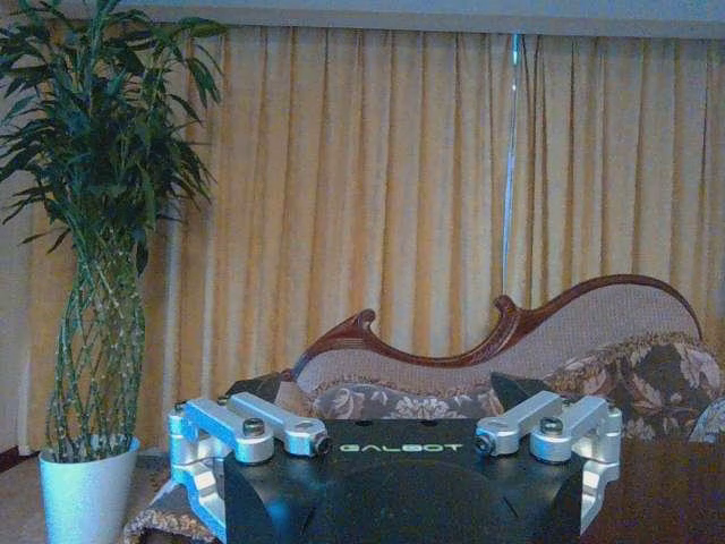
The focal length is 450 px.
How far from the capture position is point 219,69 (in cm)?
214.2

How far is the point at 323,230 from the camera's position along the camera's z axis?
2333 mm

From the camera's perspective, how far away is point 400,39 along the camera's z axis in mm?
2334

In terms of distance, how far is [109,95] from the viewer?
5.029 ft

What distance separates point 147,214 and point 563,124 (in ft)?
6.78

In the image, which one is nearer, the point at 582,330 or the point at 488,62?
the point at 582,330

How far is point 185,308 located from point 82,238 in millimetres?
776

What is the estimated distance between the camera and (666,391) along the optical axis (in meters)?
1.48

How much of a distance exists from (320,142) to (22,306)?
5.779 feet

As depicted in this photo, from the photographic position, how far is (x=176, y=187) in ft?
7.58

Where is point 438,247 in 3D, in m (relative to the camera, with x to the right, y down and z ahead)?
(0.389, -0.161, 2.321)

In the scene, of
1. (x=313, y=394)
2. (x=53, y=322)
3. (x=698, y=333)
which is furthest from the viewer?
(x=53, y=322)

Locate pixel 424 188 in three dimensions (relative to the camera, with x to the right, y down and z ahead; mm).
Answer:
(312, -468, 2321)

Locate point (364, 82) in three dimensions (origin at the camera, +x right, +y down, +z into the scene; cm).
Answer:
(0.0, -103.4, 233.5)

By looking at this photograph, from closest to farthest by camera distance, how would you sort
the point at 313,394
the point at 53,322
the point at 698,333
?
the point at 313,394, the point at 698,333, the point at 53,322

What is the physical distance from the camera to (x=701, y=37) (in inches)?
90.44

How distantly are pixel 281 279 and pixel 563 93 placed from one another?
5.871 ft

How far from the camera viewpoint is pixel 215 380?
7.596 feet

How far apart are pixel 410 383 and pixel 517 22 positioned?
1840 mm

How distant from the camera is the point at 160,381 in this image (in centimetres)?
231.3

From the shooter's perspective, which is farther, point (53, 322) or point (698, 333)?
point (53, 322)

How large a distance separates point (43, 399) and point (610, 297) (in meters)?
2.75
